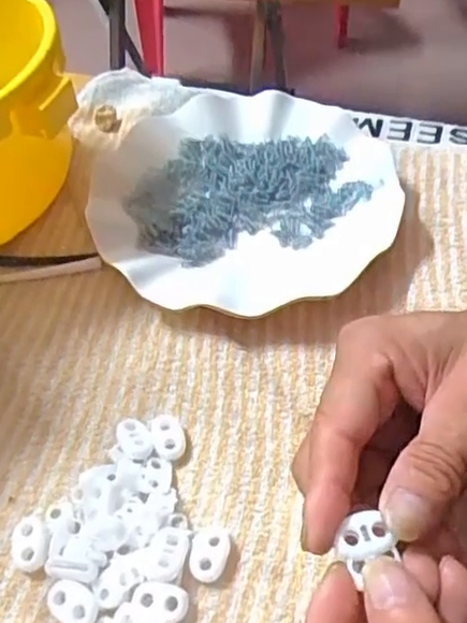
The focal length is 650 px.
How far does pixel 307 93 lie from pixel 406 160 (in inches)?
51.53

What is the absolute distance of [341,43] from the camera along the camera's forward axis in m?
1.495

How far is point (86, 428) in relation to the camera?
320mm

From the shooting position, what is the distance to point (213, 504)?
0.293m

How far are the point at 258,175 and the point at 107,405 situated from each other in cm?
17.4

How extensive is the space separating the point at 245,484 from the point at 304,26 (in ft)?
4.621

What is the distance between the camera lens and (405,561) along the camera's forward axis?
224mm

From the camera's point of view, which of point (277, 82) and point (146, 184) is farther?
point (277, 82)

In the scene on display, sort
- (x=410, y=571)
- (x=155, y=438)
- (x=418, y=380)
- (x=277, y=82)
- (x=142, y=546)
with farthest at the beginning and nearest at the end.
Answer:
(x=277, y=82)
(x=155, y=438)
(x=142, y=546)
(x=418, y=380)
(x=410, y=571)

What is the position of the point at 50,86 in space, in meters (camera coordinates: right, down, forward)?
(-0.096, -0.119, 0.337)

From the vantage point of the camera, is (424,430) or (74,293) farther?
(74,293)

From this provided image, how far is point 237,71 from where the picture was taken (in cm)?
142.1

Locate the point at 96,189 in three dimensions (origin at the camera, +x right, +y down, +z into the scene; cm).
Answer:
(-8.4, -7.4, 39.1)

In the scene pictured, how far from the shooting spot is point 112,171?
40.5cm

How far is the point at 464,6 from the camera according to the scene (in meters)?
1.581

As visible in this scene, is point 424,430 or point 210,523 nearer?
point 424,430

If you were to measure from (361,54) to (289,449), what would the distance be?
56.92 inches

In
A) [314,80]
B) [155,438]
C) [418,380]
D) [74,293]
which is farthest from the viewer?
[314,80]

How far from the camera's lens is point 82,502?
0.292 m

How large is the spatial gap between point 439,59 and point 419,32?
10.5 cm

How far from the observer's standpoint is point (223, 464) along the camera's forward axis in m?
0.305

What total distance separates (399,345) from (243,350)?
0.105m

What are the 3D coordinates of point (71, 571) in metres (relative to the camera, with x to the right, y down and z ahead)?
(-0.067, 0.107, 0.270)
